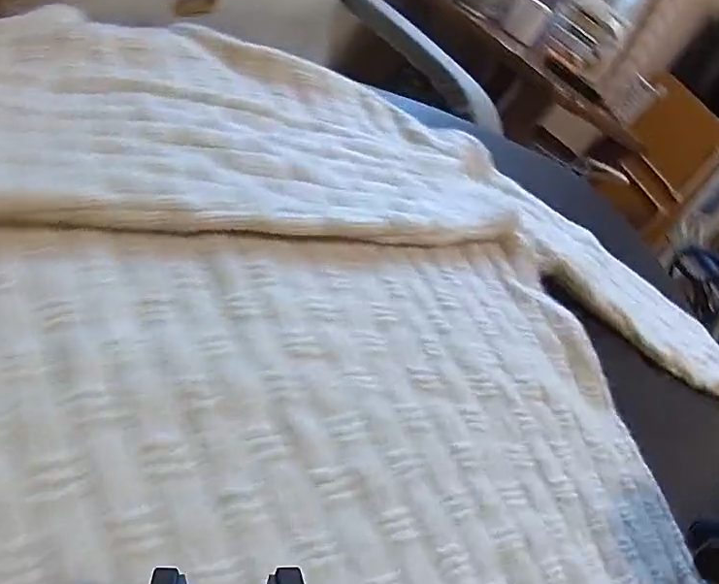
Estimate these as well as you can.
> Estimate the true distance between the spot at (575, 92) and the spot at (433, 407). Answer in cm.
116.1 centimetres.
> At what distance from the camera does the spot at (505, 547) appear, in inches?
7.7 inches.
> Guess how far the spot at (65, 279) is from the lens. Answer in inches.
7.1 inches.
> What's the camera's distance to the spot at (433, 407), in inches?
9.0 inches.
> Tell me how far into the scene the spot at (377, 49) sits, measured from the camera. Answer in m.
1.347 metres.
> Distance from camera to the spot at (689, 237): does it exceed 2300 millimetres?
No.
